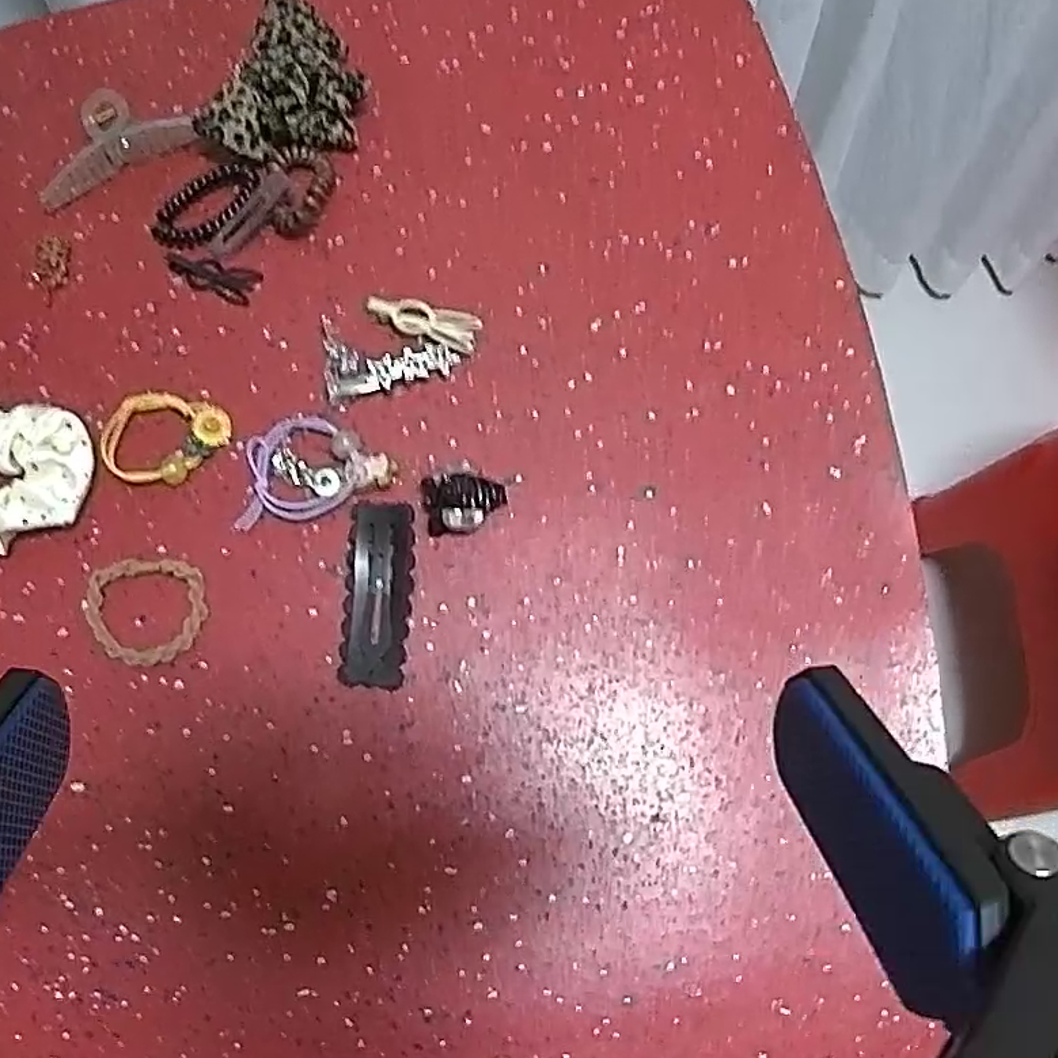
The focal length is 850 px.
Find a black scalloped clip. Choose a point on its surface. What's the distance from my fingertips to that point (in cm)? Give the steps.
Where the fingertips would meet: at (424, 671), depth ≈ 12.9 cm
Black scalloped clip: at (383, 527), depth ≈ 36.7 cm
Forward = object depth - fingertip depth = 36.7 - 12.9 = 23.8 cm
Right of the fingertips ≈ -1.6 cm
Down from the fingertips ≈ 0.2 cm
Distance = √(forward² + right² + down²) = √(23.8² + (-1.6)² + 0.2²) = 23.9 cm
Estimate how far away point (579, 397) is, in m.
0.39
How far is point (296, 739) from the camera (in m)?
0.34
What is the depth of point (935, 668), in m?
0.33
